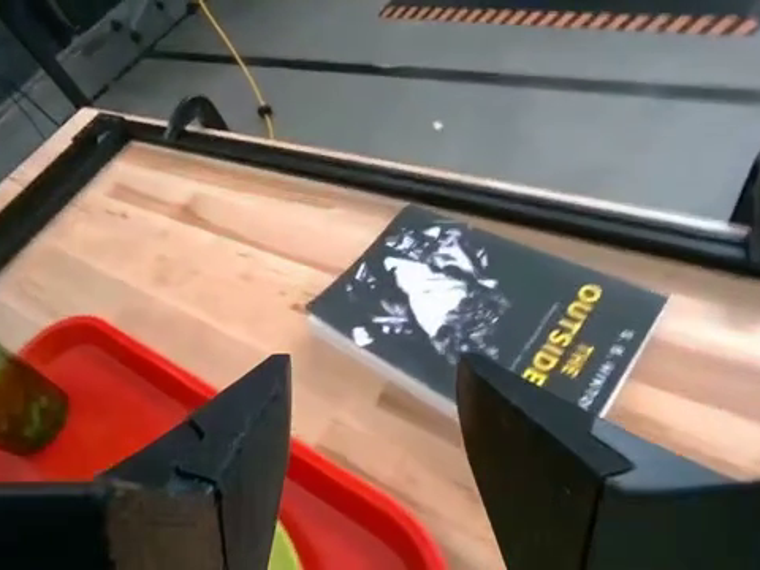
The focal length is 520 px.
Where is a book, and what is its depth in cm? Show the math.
Pixel: (488, 309)
Edge pixels: (346, 272), (627, 375)
Span in the image = sqrt((627 - 346)^2 + (375 - 272)^2) = 299 px
Physical span ≈ 21.1 cm
Depth = focal length * physical span / span in the image = 520 * 21.1 / 299 = 36.7 cm
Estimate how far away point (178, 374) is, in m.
0.42
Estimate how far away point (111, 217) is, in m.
0.62
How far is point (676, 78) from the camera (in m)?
1.64
